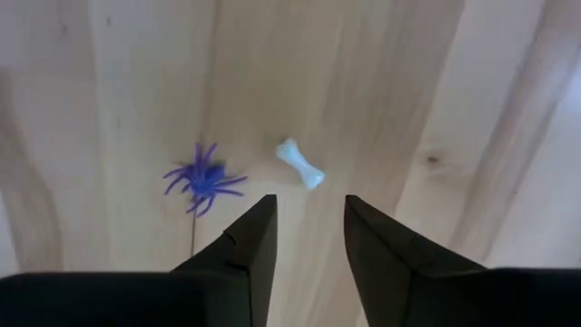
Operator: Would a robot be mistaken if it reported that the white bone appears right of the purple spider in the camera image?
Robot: no
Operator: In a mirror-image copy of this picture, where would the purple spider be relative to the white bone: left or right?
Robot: right
